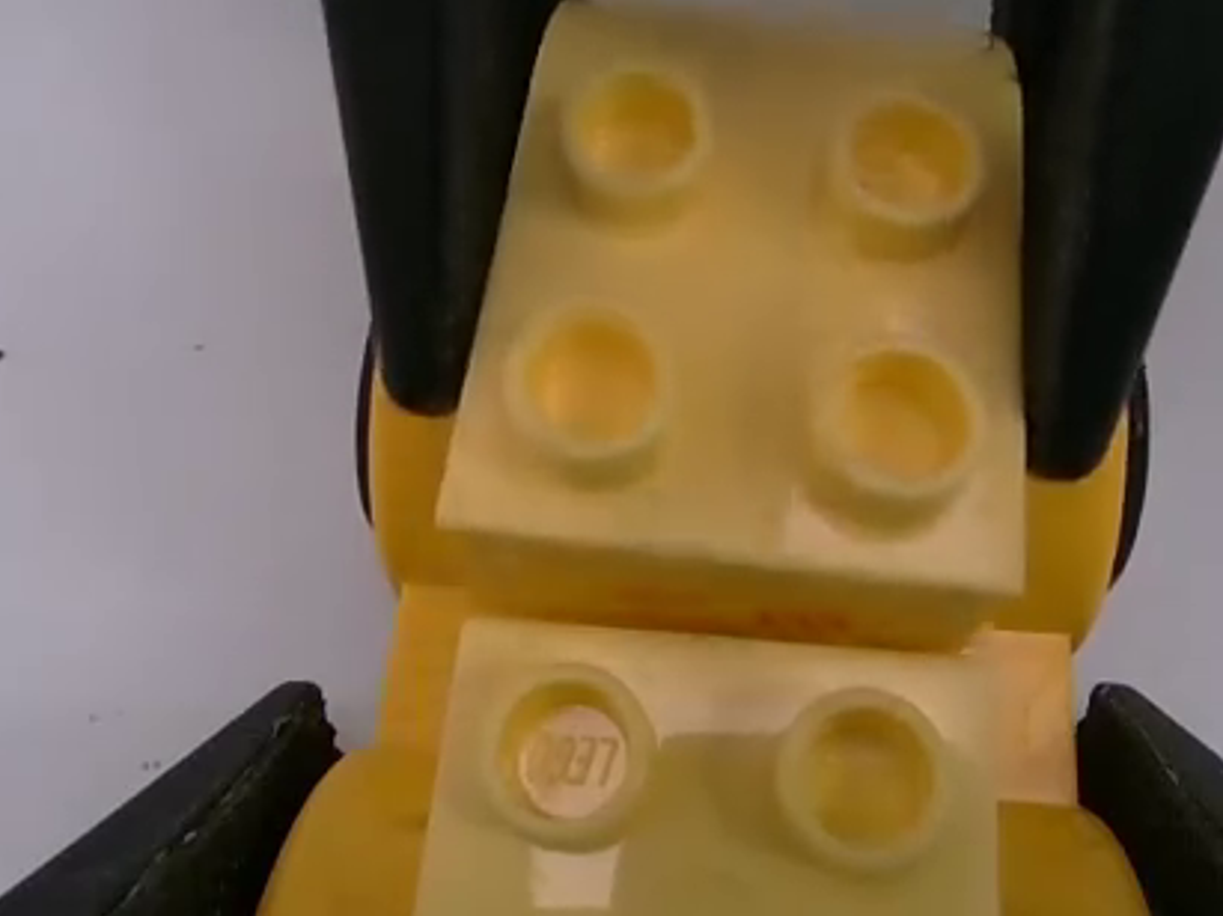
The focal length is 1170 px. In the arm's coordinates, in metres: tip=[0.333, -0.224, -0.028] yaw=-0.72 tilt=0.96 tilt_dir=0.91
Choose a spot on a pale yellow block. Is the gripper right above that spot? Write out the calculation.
Pale yellow block: at (676, 843)
Where the gripper would land: (692, 753)
Error right in the picture ~ 0.002 m
Error up in the picture ~ -0.009 m
Picture right, in the arm's axes = (cos(yaw), sin(yaw)) = (cos(-0.72), sin(-0.72)) = (0.752, -0.659)
Picture up, in the arm's axes = (-sin(yaw), cos(yaw)) = (0.659, 0.752)
Move = error right * picture right + error up * picture up = 0.002 * (0.752, -0.659) + (-0.009) * (0.659, 0.752) = (-0.004, -0.008) m
Target = tip + move = (0.333, -0.224) + (-0.004, -0.008) = (0.329, -0.232) m
Distance to move = sqrt((-0.004)**2 + (-0.008)**2) = 0.009 m
Lined up (within 0.02 m)? 0.009 < 0.02, so yes
